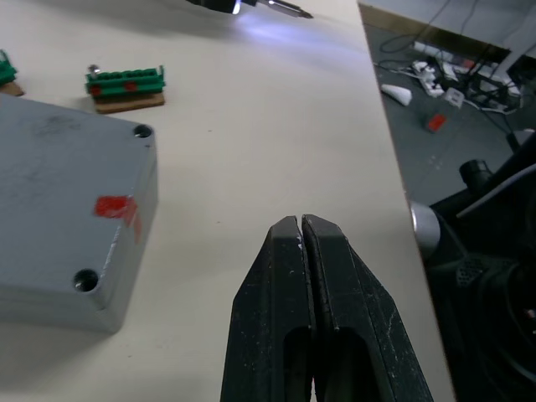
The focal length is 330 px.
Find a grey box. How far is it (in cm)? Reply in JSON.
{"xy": [79, 190], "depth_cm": 12.0}
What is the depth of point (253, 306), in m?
0.065
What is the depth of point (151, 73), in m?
0.213
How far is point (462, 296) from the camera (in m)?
0.283
